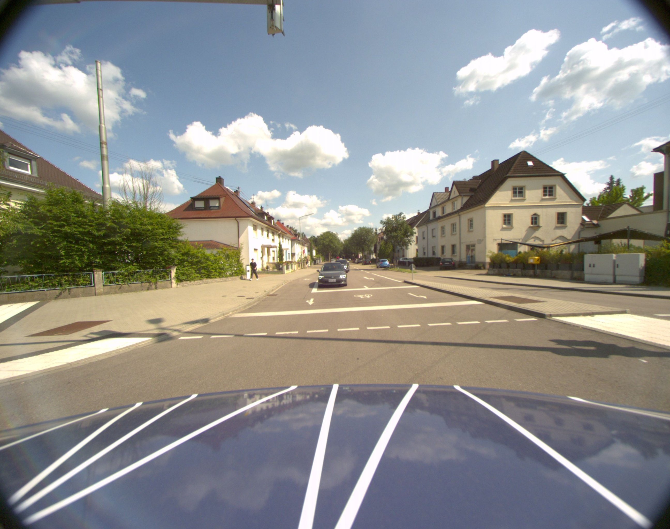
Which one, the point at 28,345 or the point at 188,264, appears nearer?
the point at 28,345

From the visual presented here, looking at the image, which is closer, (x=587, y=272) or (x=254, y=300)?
(x=254, y=300)

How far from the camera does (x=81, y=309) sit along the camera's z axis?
8.73 m

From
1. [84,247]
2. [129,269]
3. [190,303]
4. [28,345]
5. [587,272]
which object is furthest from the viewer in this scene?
[587,272]

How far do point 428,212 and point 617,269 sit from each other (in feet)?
119

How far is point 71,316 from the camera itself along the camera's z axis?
7806 mm

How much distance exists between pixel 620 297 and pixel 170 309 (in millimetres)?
17308

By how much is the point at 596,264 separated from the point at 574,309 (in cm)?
1005

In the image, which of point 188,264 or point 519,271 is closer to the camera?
point 188,264

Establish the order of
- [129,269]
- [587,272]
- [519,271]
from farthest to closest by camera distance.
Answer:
[519,271] → [587,272] → [129,269]

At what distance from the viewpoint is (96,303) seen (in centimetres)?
986

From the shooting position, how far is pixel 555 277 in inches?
591

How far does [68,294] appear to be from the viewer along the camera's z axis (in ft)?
34.2

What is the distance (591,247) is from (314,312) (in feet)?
113

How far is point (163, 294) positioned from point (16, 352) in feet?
25.2

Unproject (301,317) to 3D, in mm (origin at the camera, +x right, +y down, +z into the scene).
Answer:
(-1124, 1603, 7469)

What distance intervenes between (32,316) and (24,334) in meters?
2.79

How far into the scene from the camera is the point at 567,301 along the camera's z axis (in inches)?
320

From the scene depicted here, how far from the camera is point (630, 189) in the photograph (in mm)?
41817

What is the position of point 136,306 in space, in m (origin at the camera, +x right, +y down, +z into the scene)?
(-7.92, 1.55, 9.34)

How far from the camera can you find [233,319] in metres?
7.61

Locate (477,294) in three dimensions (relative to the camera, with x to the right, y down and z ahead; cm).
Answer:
(560, 107, 936)

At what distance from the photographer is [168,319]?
283 inches
